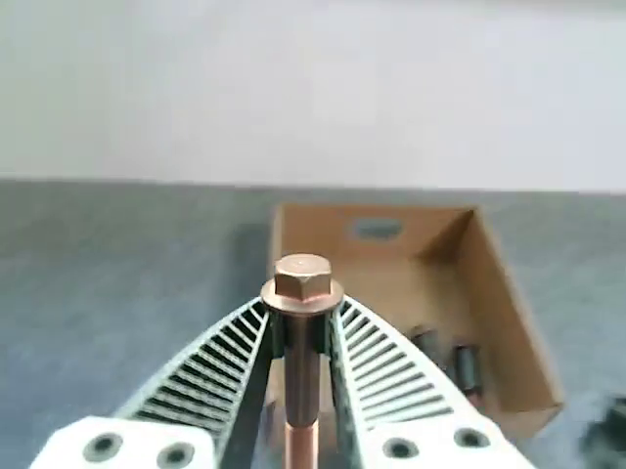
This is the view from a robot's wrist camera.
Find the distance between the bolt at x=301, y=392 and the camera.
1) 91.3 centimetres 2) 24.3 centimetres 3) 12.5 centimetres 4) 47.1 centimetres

3

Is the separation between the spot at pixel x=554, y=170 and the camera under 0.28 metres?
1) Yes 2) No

2

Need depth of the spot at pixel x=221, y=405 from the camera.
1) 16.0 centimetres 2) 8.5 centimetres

2

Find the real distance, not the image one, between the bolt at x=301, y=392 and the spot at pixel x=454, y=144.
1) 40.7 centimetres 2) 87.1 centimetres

1

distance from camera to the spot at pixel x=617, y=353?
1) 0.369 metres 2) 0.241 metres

1

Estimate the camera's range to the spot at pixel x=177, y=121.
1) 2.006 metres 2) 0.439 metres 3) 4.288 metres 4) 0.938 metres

2

